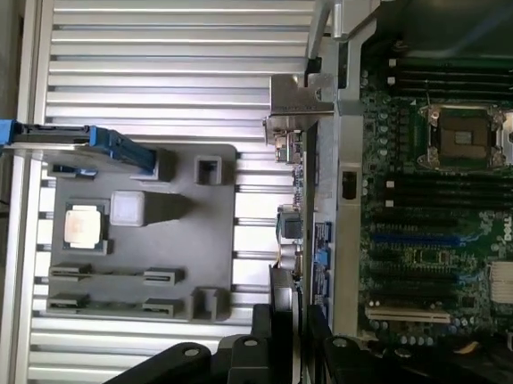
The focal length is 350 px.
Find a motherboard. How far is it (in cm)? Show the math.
Pixel: (453, 251)
Edges: (452, 61), (452, 339)
Apparent size = 339 - 61 = 278 px
Real size ≈ 31.2 cm
Distance from the camera = focal length · real size / apparent size = 350 · 31.2 / 278 = 39.3 cm
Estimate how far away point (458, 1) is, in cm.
28.5
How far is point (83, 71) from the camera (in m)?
0.446
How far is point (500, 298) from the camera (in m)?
0.377
